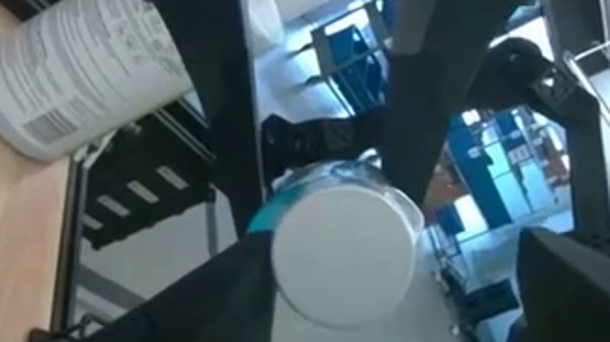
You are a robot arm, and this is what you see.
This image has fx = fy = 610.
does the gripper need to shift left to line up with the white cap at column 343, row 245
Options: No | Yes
Yes
